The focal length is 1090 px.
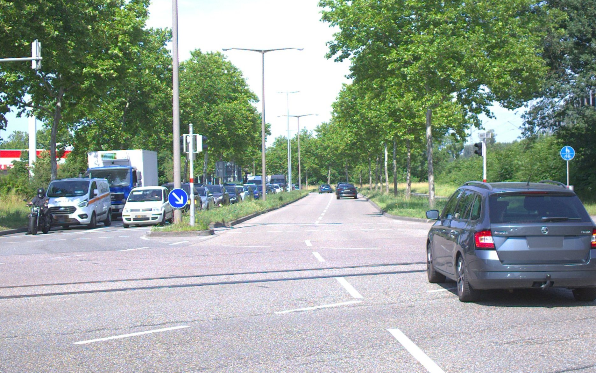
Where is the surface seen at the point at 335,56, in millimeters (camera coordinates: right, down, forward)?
(1688, -5797, 49106)

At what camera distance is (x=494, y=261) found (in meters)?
12.1

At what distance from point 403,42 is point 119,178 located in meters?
15.2

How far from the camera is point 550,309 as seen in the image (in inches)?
502

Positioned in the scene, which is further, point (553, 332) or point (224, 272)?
point (224, 272)

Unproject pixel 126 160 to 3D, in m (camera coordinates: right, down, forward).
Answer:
(-8.21, -1.21, 52.12)

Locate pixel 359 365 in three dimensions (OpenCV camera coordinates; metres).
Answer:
(0.50, 1.44, 8.83)

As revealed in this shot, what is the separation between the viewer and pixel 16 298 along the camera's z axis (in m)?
14.2

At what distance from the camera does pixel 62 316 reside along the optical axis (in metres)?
12.3

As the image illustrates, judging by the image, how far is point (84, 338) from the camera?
34.1 feet

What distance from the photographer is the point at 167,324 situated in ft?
37.6

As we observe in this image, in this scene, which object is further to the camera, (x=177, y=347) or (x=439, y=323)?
(x=439, y=323)

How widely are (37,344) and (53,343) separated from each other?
14cm

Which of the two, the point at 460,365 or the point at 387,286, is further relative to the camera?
the point at 387,286

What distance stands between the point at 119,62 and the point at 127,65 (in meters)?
0.73

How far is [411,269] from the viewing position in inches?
724

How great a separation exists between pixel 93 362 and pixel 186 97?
59.7m

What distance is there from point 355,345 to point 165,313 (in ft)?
11.0

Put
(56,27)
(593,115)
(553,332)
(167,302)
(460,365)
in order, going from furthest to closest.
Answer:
(593,115) → (56,27) → (167,302) → (553,332) → (460,365)

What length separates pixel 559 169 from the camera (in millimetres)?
78223

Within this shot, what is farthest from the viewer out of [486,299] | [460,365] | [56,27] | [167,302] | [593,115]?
[593,115]

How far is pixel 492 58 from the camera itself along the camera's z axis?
4489 cm

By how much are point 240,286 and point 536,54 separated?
33.6 m
